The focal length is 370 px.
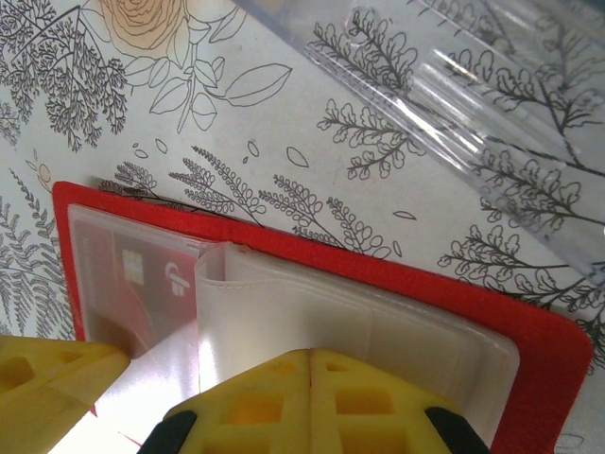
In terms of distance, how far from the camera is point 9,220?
0.174 meters

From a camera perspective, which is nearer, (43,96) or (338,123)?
(338,123)

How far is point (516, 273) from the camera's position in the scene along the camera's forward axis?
0.073 metres

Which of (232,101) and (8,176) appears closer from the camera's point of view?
(232,101)

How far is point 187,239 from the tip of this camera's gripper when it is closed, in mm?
48

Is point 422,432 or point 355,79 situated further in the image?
point 355,79

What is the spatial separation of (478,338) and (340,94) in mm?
59

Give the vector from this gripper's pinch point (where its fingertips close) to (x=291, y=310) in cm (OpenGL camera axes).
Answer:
(-0.5, 1.4, -0.1)

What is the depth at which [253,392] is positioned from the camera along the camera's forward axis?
71 mm

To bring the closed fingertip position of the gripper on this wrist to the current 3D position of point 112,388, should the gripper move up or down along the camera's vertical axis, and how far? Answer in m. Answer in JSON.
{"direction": "down", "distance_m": 0.029}

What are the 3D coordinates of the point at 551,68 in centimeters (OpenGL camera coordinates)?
(4.2, 2.7, -6.2)

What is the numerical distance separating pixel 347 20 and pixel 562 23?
39mm

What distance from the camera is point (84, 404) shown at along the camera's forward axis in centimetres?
12.5

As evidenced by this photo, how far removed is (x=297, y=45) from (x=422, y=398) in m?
0.077

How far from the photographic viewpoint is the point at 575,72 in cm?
6.1

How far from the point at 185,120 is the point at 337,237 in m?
0.055

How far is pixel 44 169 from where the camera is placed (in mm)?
148

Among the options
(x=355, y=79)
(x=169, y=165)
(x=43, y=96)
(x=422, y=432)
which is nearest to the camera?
(x=422, y=432)

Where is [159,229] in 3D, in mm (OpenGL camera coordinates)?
(-43, -1, -109)

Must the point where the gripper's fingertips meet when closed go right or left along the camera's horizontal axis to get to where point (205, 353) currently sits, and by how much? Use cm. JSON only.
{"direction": "left", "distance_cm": 3.1}

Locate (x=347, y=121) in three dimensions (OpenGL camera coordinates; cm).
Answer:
(0.9, 2.3, -8.2)

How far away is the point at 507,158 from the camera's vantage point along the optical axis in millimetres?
69

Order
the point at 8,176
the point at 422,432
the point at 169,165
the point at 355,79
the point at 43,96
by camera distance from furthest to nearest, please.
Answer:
the point at 8,176 > the point at 43,96 > the point at 169,165 > the point at 355,79 > the point at 422,432

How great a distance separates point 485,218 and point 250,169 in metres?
0.058

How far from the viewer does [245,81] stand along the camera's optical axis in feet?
0.303

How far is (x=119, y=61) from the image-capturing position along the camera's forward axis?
11.2 centimetres

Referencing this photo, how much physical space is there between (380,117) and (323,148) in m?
0.015
